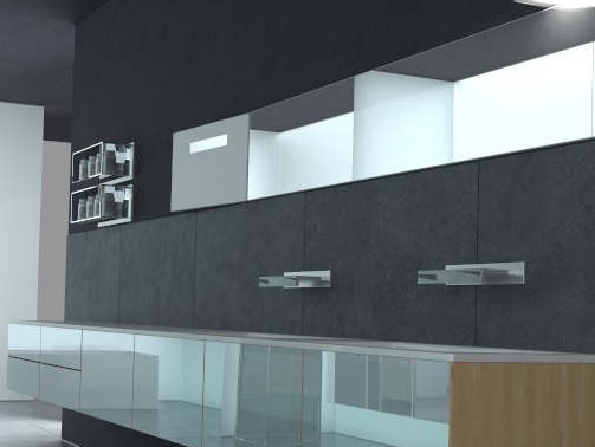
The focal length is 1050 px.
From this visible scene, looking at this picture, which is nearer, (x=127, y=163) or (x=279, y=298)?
(x=279, y=298)

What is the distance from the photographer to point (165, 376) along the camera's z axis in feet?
17.7

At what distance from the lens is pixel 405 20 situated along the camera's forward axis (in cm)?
506

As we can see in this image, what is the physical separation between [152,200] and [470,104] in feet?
11.9

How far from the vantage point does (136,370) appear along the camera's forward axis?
5757 mm

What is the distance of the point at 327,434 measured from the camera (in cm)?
402

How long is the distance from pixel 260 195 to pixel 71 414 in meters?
3.87

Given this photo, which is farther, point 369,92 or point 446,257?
point 369,92

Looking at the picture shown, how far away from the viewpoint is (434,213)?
4732mm

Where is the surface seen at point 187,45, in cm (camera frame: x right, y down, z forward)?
(-76, -123, 729)

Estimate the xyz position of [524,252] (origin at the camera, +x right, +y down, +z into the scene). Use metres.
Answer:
(0.88, 0.12, 4.22)

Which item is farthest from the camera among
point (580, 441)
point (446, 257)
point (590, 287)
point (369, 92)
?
point (369, 92)

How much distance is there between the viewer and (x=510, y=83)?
434cm

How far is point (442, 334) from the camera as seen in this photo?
15.2ft

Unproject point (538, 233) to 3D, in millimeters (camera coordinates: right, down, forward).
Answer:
(923, 42, 4165)

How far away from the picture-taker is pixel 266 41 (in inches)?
247

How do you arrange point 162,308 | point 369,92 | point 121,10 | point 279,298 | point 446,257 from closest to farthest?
point 446,257
point 369,92
point 279,298
point 162,308
point 121,10

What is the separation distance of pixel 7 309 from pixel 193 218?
669 cm

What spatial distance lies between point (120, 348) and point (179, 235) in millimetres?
1341

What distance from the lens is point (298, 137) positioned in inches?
228

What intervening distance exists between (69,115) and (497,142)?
10394mm

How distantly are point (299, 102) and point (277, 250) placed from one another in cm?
83

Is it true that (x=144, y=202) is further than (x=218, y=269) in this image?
Yes
